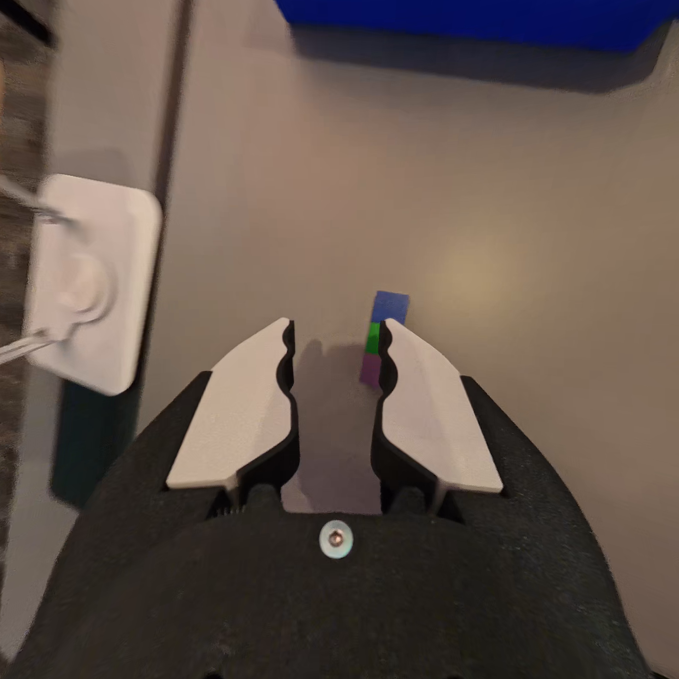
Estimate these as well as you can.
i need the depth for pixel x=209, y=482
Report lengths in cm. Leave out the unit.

6.2

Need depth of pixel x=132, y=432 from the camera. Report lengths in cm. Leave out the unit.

32.3

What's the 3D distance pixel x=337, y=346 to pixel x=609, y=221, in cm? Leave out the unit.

21.9

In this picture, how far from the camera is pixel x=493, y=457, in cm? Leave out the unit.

6.8

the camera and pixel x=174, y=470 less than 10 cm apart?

yep

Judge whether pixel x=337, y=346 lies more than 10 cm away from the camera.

yep

